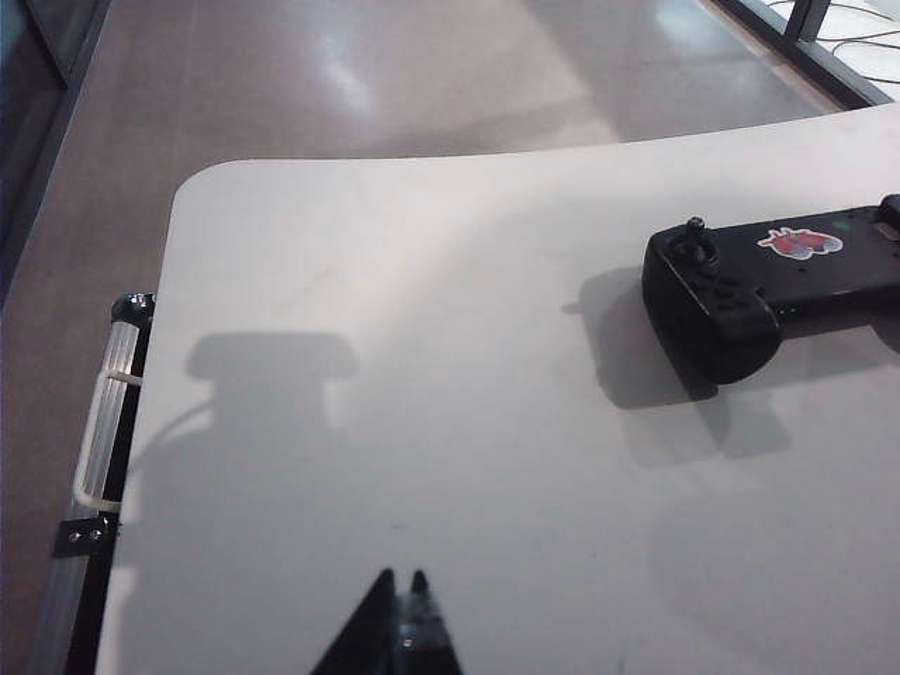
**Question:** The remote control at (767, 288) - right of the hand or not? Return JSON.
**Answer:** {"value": true}

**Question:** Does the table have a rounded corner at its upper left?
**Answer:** Yes, it does.

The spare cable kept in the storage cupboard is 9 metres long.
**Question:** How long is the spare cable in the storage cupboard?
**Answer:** 9 metres

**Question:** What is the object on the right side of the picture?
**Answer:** It is a black handheld game controller.

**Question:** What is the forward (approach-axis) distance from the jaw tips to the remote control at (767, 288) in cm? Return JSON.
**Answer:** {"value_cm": 27}

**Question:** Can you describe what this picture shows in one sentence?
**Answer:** A black game controller with a red sticker sits on a pale tabletop, with shadows across the surface and the tips of a dark gripper at the bottom edge.

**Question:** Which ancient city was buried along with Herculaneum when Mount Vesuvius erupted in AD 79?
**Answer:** Pompeii

